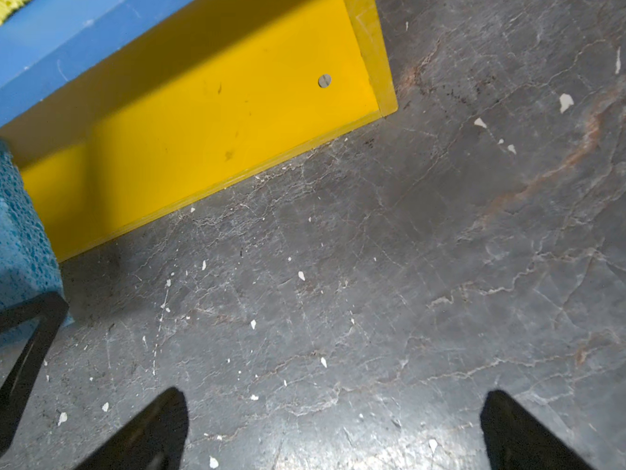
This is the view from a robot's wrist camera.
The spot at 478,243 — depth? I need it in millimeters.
186 mm
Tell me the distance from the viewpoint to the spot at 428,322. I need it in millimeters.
193 mm
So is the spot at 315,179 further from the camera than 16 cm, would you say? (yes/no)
yes
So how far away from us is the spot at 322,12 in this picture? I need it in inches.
8.9 in
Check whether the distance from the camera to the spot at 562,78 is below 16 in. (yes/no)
yes
